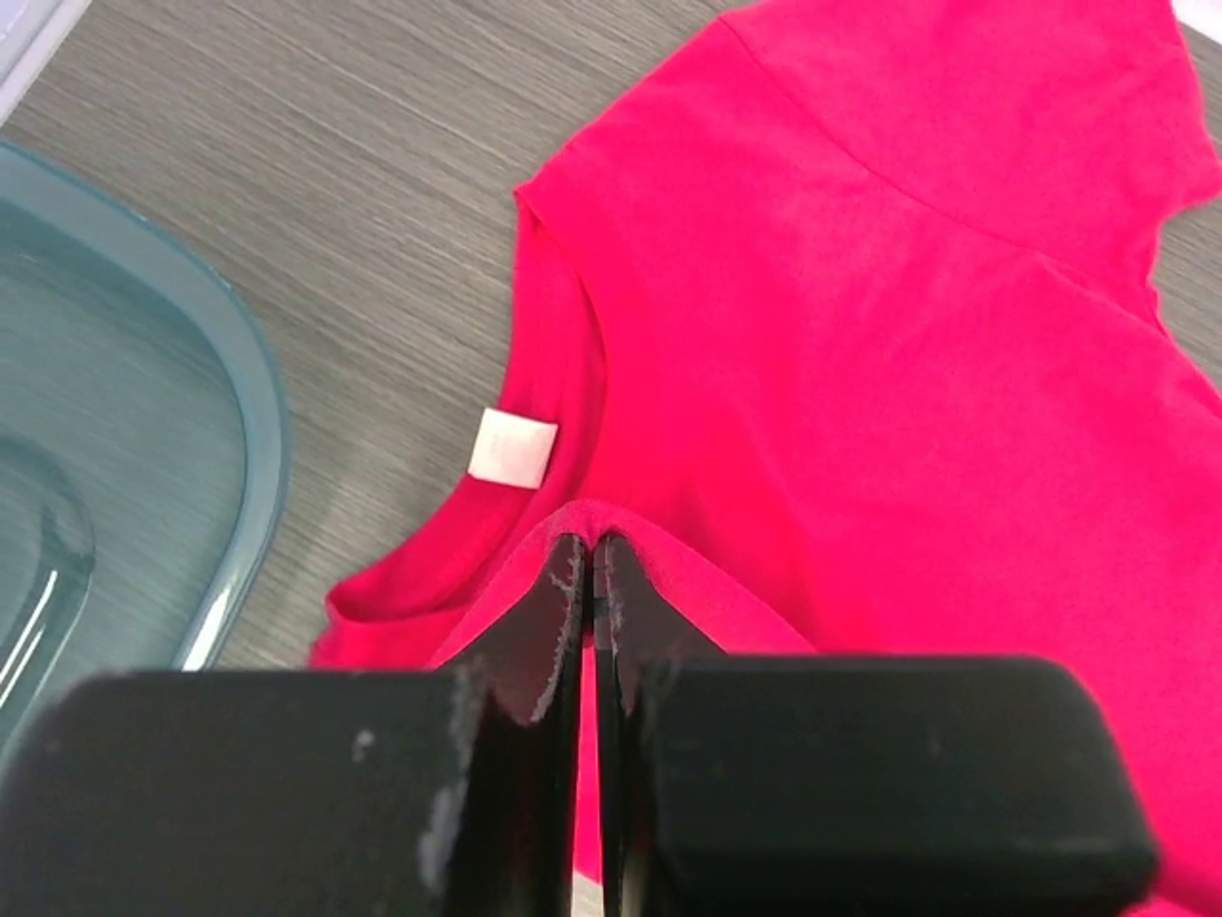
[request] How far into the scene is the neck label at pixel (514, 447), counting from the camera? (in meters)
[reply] The camera is 0.28 meters from the neck label at pixel (514, 447).
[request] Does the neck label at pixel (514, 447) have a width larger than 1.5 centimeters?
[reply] Yes
